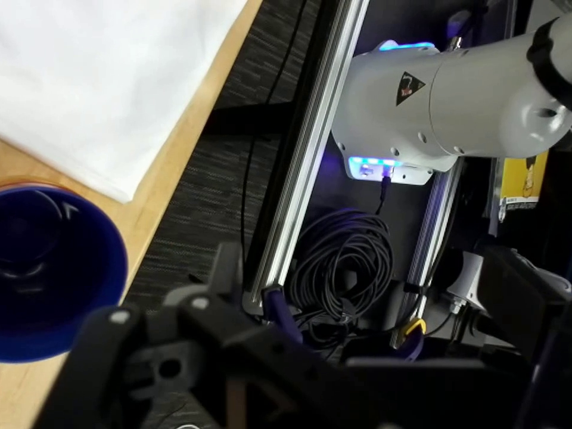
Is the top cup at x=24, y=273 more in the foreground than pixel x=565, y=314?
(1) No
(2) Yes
1
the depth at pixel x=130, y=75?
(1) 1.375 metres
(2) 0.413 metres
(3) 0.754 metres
2
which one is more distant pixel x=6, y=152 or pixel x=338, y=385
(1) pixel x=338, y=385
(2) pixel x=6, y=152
2
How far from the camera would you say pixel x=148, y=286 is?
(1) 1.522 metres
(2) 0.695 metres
1
